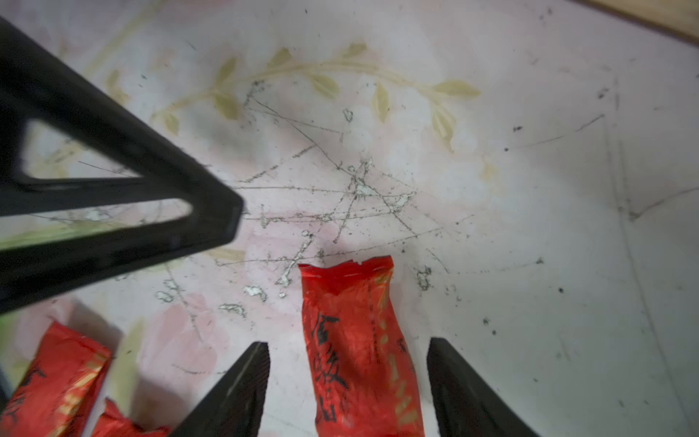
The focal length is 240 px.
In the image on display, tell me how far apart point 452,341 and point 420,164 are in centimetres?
9.8

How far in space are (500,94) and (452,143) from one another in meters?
0.040

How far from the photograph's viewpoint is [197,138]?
0.190 meters

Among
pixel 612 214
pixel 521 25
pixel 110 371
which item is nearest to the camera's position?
pixel 612 214

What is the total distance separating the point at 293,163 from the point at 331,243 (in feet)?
0.192

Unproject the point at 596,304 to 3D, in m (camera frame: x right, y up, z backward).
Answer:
(0.131, -0.045, -0.128)

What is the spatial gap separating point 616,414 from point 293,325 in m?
0.173

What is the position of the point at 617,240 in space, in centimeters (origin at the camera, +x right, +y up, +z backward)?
(14.4, -1.4, -12.9)

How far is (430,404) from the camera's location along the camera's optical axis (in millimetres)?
138

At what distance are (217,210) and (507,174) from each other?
0.500 feet

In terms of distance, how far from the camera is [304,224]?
6.46 inches

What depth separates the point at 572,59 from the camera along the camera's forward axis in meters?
0.145

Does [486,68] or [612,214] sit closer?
[612,214]

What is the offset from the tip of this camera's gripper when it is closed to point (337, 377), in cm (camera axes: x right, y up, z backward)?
(-0.5, -2.5, -2.5)

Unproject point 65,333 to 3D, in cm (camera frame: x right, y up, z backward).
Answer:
(-19.9, -7.9, -17.3)

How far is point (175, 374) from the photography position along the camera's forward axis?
0.169 metres

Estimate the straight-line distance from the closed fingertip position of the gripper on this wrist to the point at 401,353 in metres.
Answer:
0.042

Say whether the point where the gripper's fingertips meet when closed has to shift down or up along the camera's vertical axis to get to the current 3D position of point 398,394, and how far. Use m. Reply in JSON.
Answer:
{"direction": "down", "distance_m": 0.030}

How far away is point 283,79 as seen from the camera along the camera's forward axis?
18.1 cm

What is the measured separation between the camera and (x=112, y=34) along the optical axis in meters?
0.222

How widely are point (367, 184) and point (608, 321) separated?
5.67 inches

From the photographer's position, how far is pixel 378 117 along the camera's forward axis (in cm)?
16.3

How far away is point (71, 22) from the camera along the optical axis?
23.5 centimetres

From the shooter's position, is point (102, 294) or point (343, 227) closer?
point (343, 227)

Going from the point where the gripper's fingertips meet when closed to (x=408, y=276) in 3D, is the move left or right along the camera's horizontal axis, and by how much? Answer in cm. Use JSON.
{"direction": "right", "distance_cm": 3.7}

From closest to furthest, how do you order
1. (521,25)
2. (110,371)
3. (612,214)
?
(612,214) < (521,25) < (110,371)
